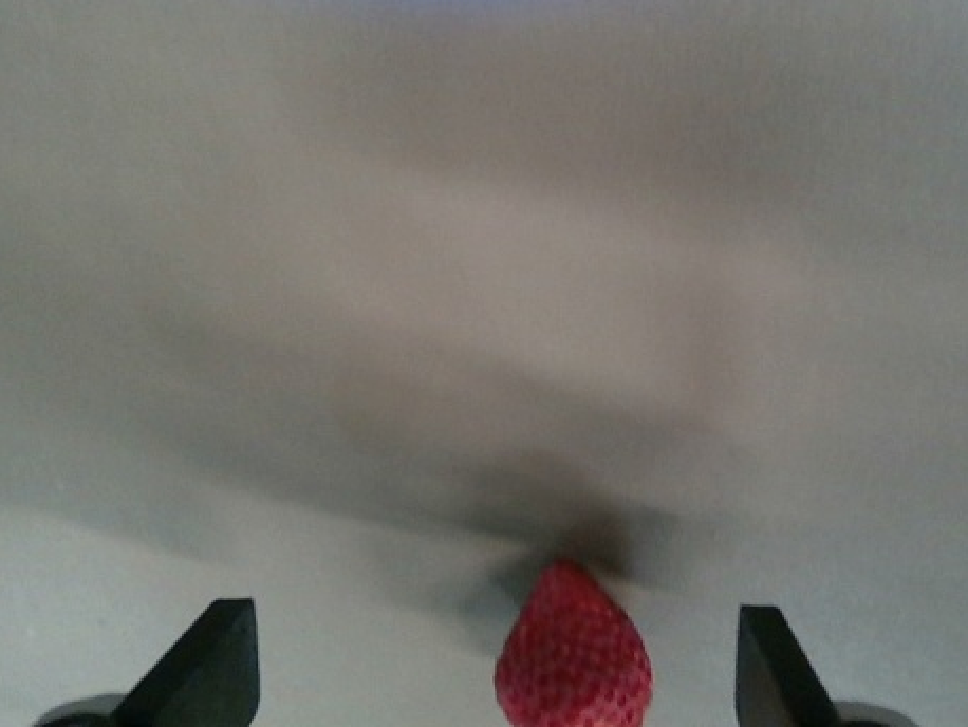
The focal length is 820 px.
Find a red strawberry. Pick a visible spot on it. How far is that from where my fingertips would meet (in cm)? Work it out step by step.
Where the fingertips would meet: at (505, 622), depth: about 16.4 cm
Red strawberry: at (575, 670), depth: about 15.6 cm
Forward = object depth - fingertip depth = 15.6 - 16.4 = -0.8 cm
Right of the fingertips: about 1.4 cm
Down from the fingertips: about 0.7 cm
Total distance = sqrt(forward^2 + right^2 + down^2) = sqrt((-0.8)^2 + 1.4^2 + 0.7^2) = 1.8 cm
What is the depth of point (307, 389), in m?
0.152
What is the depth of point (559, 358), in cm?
14.5
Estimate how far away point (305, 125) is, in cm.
12.5
